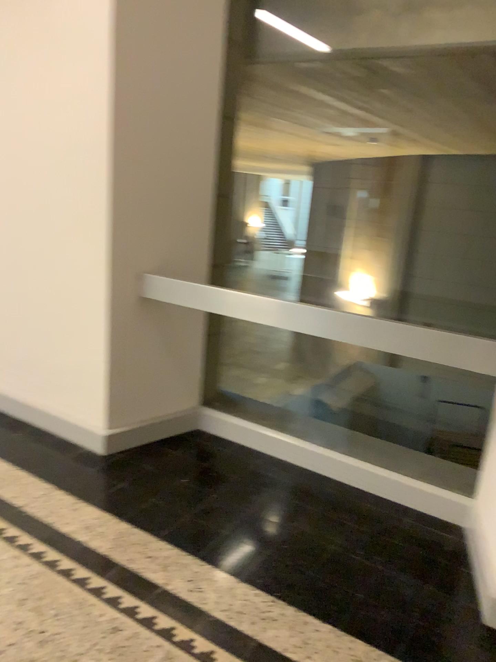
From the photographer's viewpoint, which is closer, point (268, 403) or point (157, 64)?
point (157, 64)

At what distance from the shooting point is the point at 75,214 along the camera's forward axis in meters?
2.73

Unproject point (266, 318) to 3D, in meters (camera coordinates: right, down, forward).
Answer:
(0.08, -0.05, 2.43)

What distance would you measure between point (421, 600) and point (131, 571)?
1077mm

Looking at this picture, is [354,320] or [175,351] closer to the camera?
[354,320]

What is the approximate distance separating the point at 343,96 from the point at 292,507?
2960mm

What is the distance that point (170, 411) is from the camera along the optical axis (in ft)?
10.3

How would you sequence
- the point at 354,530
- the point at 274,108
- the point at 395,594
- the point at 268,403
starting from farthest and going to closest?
the point at 274,108
the point at 268,403
the point at 354,530
the point at 395,594

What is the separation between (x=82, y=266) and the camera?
276 cm

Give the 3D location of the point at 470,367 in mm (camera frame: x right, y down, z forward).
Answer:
(815, 140, 2021)

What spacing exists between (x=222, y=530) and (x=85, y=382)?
1.10 meters

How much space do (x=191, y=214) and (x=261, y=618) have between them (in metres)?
1.95

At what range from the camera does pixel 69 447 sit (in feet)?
9.62

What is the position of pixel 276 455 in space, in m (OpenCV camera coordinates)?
(0.15, 0.68, 2.96)

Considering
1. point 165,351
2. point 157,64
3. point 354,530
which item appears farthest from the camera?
point 165,351

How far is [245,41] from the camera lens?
3104 millimetres

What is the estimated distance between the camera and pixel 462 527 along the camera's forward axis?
2436 millimetres

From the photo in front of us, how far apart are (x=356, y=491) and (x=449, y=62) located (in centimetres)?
238

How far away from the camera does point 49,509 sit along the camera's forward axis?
2.39 meters

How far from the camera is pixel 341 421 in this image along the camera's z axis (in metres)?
3.24

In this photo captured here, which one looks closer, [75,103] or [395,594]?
[395,594]

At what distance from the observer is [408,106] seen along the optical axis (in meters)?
4.13

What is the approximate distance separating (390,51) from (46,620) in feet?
9.93
